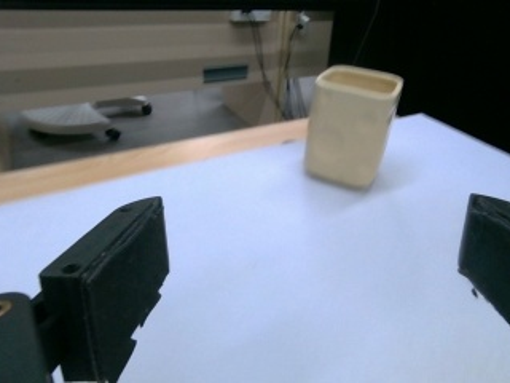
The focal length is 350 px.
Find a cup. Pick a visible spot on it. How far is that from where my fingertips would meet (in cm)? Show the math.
Where the fingertips would meet: at (305, 214), depth ≈ 11.4 cm
Cup: at (356, 96), depth ≈ 32.8 cm
Forward = object depth - fingertip depth = 32.8 - 11.4 = 21.4 cm
Right of the fingertips ≈ 6.6 cm
Down from the fingertips ≈ -9.8 cm
Distance = √(forward² + right² + down²) = √(21.4² + 6.6² + (-9.8)²) = 24.4 cm
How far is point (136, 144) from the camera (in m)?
1.678
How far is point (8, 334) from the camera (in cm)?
5.2
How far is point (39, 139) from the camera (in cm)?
164.5
